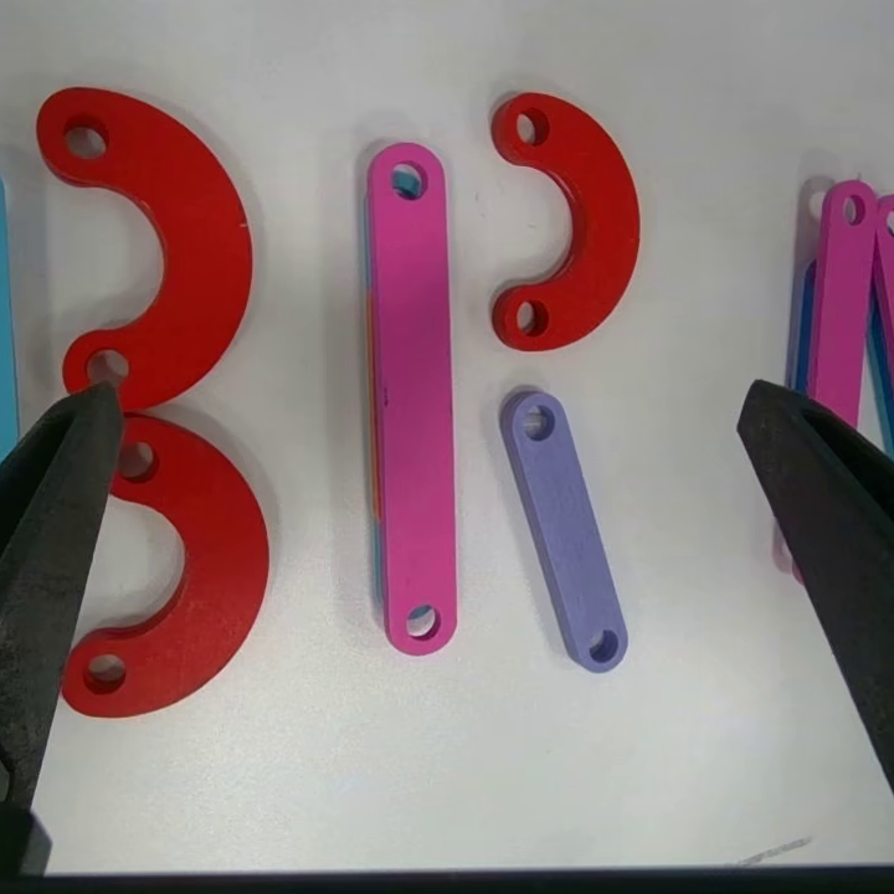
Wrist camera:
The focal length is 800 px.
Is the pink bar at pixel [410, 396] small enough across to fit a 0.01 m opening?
No

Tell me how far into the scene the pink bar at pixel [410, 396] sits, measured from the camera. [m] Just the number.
0.206

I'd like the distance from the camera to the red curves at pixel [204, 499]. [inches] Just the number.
7.5

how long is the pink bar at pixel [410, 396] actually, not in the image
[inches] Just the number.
5.2

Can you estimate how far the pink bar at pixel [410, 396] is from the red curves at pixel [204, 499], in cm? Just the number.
5.8

